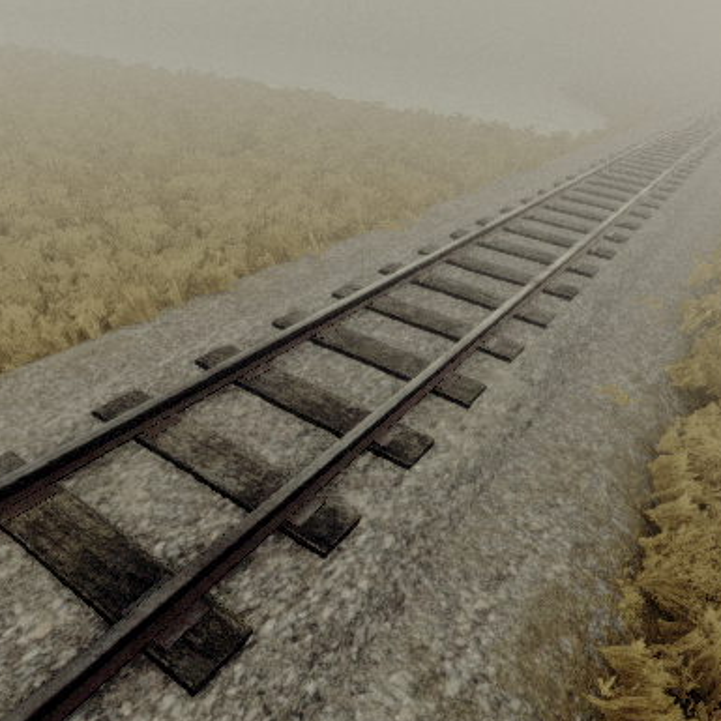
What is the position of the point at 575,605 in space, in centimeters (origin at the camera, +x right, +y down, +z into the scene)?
(153, 176, 437)

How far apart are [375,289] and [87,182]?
824 cm

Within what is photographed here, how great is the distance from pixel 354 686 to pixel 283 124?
19.7m

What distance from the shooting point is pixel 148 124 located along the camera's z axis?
58.6 feet

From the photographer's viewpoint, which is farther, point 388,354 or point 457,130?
point 457,130

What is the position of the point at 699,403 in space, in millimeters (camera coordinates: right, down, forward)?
(4240, 543, 7767)

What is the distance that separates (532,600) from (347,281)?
206 inches

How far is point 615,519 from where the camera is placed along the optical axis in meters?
5.25

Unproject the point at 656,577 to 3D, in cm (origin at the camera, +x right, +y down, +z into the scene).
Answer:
(230, 170, 479)

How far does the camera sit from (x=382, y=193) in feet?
48.7

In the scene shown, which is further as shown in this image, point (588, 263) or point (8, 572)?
point (588, 263)

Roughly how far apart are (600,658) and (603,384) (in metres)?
3.58

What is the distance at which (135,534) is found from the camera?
407 centimetres

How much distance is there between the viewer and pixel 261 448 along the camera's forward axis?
5.05 m

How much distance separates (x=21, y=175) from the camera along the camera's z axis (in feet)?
40.6

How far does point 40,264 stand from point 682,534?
8309 mm

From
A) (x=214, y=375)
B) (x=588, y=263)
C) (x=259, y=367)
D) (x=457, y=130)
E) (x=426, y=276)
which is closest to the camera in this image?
(x=214, y=375)

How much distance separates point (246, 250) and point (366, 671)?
7999 millimetres

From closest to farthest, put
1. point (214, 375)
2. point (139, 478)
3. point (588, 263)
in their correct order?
point (139, 478)
point (214, 375)
point (588, 263)

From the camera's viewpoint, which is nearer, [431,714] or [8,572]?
[431,714]

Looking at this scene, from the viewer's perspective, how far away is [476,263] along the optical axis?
957 cm

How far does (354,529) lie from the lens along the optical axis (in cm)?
439
